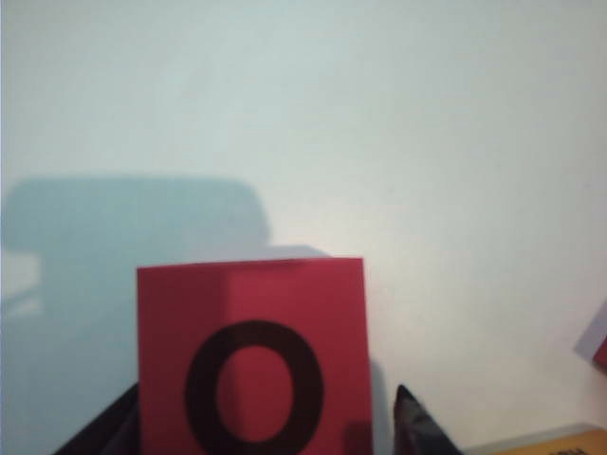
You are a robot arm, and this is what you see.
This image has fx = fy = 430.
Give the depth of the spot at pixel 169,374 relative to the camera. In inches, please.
3.6 in.
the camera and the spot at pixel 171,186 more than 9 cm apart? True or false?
True.
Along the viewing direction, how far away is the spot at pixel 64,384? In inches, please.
5.5 in.
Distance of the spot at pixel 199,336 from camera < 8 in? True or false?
True.
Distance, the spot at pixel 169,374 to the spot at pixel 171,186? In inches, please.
2.9 in.
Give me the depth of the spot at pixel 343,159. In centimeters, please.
15.1 cm.
